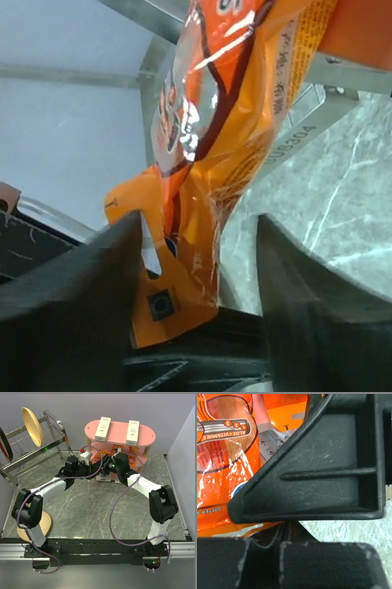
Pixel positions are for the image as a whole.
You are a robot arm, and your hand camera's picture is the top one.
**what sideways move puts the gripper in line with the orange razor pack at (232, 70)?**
Right by 0.010 m

